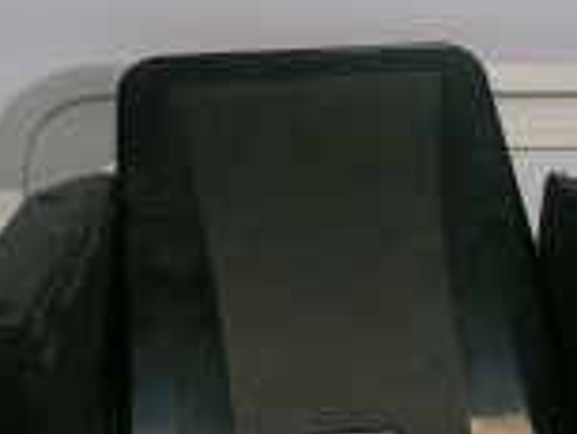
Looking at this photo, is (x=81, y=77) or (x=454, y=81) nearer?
(x=454, y=81)

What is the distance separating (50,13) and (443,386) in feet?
0.383

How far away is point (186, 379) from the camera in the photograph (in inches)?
3.13

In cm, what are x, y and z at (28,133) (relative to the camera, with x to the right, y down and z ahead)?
(-4.2, -1.3, 13.1)

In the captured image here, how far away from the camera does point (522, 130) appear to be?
5.49 inches

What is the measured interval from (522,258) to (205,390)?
36 millimetres

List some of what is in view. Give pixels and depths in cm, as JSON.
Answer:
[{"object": "black eraser", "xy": [322, 360], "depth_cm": 8.0}]

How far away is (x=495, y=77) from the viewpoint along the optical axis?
0.468ft

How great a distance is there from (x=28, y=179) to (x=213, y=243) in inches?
2.11

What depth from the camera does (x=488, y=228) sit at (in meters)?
0.090

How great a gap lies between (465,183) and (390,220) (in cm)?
1.0

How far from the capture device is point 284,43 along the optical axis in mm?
161

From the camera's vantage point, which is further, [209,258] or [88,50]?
[88,50]

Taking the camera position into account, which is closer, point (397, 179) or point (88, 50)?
point (397, 179)

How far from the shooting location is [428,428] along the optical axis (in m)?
0.077

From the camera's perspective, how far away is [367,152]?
93 mm

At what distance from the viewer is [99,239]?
86 mm

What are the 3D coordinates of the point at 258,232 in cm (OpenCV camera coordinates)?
(-0.3, 0.2, 8.8)
